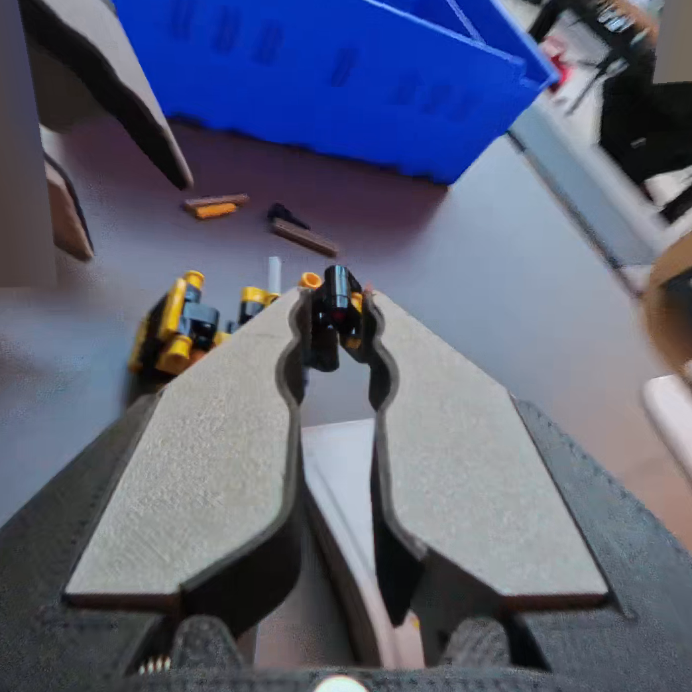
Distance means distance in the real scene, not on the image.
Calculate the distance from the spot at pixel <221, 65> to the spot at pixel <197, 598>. Roughly 0.297 m in a straight line.
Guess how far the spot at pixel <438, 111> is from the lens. Roughly 0.351 m.
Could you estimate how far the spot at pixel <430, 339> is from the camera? The depth is 0.113 m.
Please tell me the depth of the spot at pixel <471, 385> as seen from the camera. It's 0.099 m away.
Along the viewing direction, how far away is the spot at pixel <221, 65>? Depth: 0.292 m.
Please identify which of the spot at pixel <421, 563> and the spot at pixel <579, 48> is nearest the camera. The spot at pixel <421, 563>, it seems.
